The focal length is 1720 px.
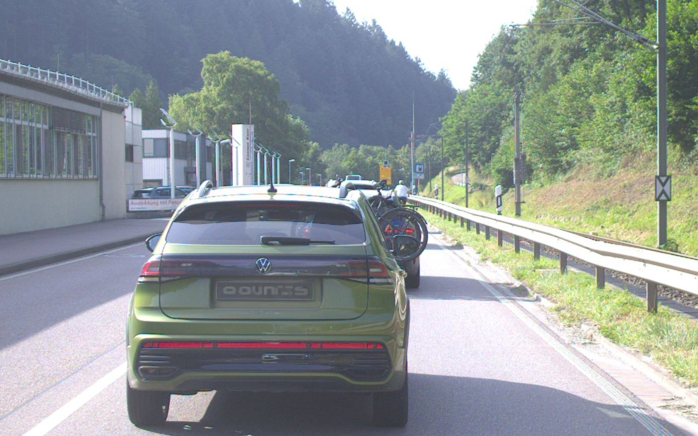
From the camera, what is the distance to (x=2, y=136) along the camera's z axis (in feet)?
138

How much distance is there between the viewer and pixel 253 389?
9.51m

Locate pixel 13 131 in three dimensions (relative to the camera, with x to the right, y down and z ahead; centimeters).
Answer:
(-839, -216, 4313)

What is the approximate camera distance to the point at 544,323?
18932 mm

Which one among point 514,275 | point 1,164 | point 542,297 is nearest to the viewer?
point 542,297

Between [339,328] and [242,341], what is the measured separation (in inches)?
21.4

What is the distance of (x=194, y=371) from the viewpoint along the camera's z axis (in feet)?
31.3

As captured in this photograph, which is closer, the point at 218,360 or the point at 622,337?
the point at 218,360

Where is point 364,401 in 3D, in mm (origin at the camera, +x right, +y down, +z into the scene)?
(87, 1010, 9551)

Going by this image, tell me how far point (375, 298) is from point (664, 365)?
504 cm

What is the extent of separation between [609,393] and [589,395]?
0.47 ft

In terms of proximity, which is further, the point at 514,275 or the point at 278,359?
the point at 514,275

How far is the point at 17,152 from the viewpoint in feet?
145

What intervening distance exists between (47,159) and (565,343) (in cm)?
3244

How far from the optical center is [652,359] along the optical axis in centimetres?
1446

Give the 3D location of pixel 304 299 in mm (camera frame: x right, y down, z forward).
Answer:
(-246, 454, 9645)

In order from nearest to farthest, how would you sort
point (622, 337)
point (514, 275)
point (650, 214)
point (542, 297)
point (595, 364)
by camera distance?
point (595, 364) → point (622, 337) → point (542, 297) → point (514, 275) → point (650, 214)

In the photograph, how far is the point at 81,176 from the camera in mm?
53072

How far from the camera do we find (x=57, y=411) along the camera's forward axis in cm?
1156

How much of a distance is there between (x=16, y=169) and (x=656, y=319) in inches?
1150

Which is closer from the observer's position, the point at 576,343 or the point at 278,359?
the point at 278,359

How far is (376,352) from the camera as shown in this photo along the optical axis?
956cm

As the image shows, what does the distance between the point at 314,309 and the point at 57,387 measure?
397 centimetres
